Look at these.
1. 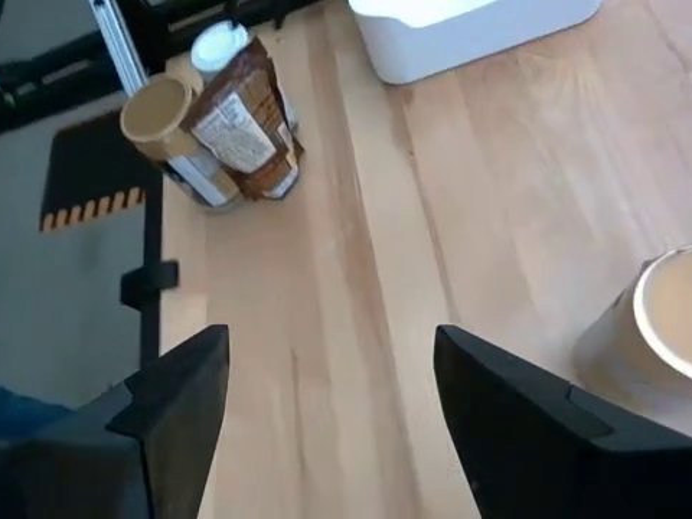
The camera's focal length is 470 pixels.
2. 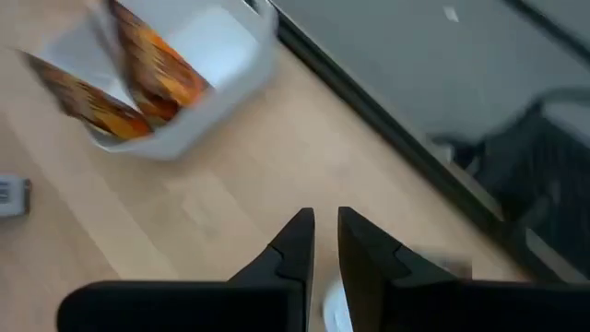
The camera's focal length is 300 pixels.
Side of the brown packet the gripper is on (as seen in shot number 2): right
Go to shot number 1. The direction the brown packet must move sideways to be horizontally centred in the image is right.
